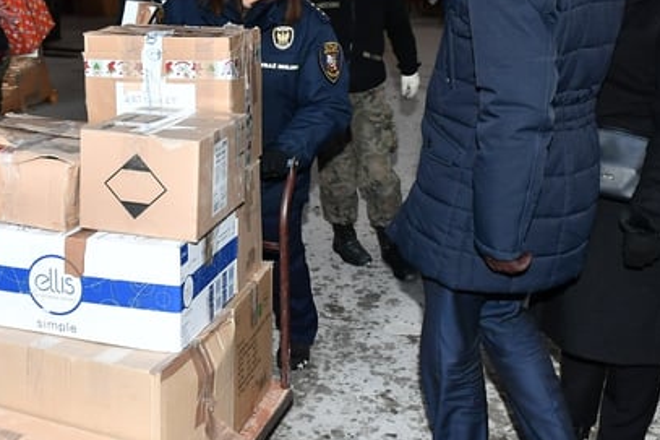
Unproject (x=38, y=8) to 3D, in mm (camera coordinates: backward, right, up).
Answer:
(-5706, -1977, 1425)

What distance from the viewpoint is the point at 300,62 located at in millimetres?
2722

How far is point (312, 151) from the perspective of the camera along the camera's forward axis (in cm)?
269

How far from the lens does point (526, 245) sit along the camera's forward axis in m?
2.04

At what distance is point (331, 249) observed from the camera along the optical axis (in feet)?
14.3

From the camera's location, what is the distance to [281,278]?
2.65 m

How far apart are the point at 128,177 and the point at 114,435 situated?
0.55m

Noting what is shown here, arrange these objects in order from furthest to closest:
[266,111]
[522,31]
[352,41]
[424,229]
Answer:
[352,41] → [266,111] → [424,229] → [522,31]

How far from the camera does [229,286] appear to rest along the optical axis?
2222 mm

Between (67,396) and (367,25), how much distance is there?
2427 mm

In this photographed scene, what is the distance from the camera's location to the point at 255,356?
2.47 m

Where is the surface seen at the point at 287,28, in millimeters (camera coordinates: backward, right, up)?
(-2675, -129, 588)

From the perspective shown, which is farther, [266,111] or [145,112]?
[266,111]

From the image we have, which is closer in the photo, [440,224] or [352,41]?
[440,224]

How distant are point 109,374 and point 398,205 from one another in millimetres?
2445

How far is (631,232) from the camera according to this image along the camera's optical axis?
227 centimetres

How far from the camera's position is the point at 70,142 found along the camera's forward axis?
2073mm

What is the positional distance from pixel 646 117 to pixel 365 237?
243 cm

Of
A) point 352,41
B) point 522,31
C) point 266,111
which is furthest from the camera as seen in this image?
point 352,41

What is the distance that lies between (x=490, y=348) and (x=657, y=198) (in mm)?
533

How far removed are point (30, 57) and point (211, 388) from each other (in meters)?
5.54

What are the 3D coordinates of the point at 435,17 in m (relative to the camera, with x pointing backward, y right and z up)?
(-15.24, 1.80, 3.50)

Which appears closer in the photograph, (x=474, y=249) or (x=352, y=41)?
(x=474, y=249)
